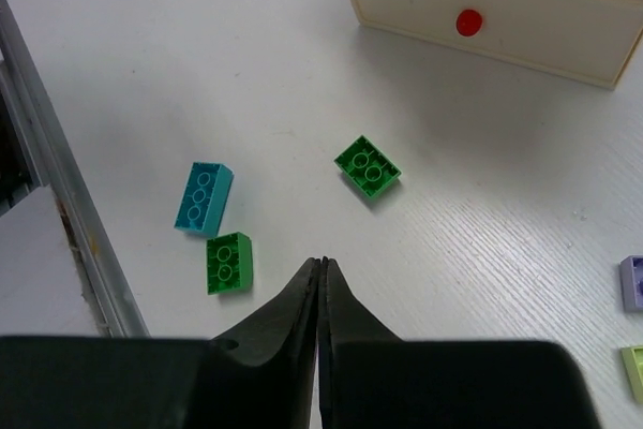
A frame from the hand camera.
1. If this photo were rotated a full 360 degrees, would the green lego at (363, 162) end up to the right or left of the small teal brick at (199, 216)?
right
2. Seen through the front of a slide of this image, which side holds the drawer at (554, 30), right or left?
right
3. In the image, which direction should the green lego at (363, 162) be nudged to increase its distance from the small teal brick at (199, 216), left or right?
right
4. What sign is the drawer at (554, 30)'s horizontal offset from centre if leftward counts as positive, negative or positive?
negative
